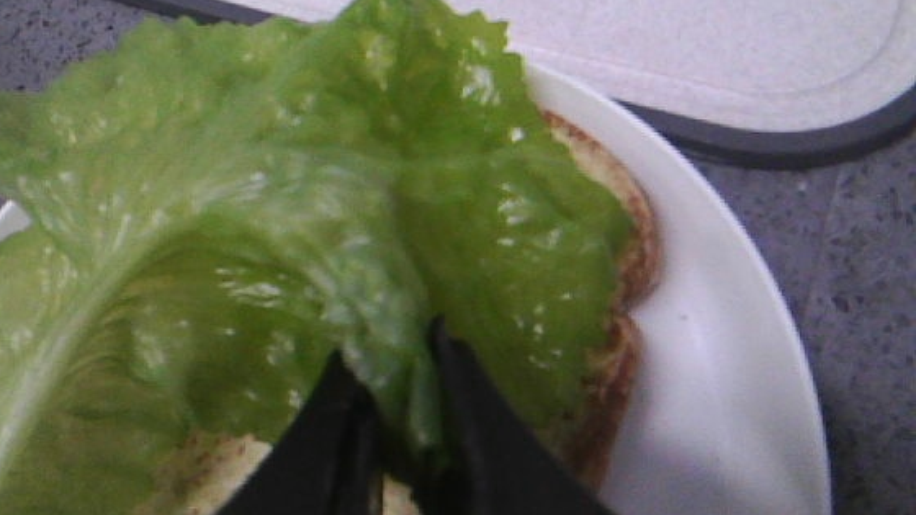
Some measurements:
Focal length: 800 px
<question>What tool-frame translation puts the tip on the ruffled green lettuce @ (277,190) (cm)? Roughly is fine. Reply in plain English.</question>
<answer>2 cm to the left, 3 cm up and 2 cm forward in the hand's frame.</answer>
